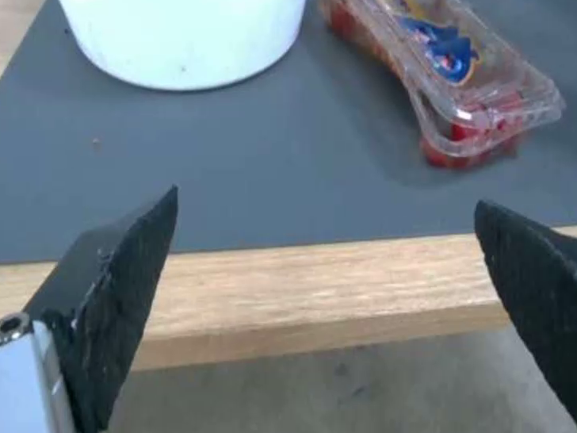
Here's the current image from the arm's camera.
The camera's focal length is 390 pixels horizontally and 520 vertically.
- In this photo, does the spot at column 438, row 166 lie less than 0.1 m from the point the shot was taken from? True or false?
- false
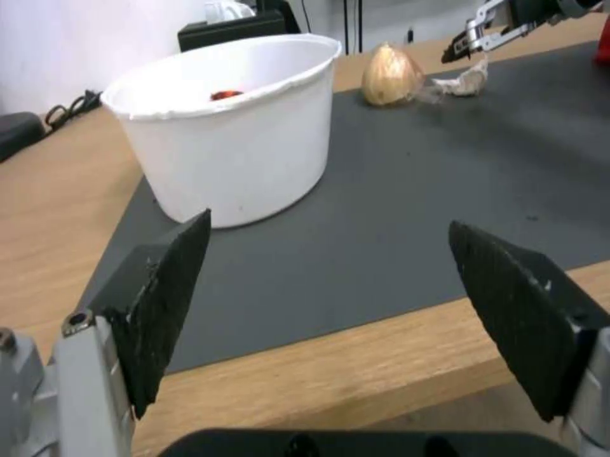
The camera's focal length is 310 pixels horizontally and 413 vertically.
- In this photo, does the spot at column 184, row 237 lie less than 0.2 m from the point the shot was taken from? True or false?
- true
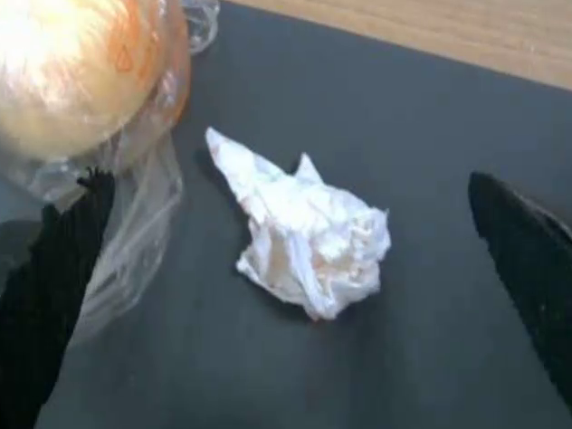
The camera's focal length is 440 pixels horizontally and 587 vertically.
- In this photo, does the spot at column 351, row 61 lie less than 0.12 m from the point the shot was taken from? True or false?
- false
